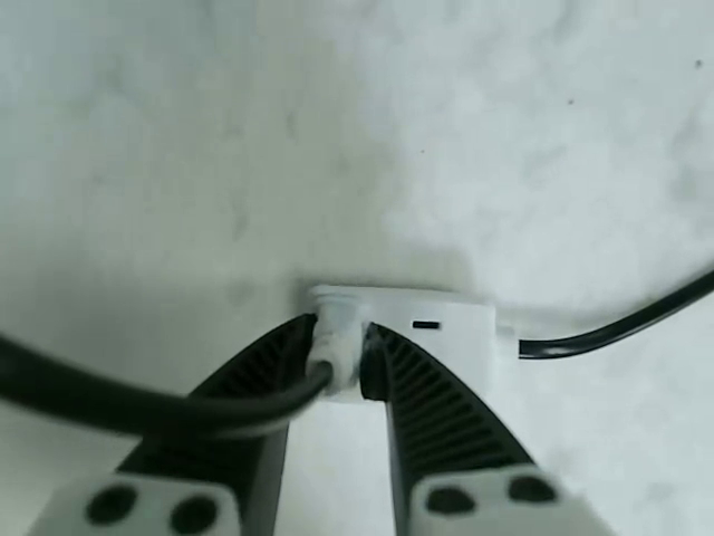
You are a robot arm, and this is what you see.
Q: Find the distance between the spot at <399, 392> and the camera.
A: The spot at <399, 392> sits 4.2 in from the camera.
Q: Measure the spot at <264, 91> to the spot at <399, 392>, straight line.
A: Between the spot at <264, 91> and the spot at <399, 392>, the distance is 3.1 in.
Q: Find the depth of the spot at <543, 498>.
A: The camera is separated from the spot at <543, 498> by 3.0 in.
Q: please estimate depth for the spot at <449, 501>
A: The spot at <449, 501> is at a depth of 3.0 in.
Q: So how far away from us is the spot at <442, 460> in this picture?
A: In camera coordinates, the spot at <442, 460> has a depth of 3.4 in.
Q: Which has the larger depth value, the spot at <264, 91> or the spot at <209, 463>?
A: When the spot at <264, 91> and the spot at <209, 463> are compared by camera distance, the farther is the spot at <264, 91>.
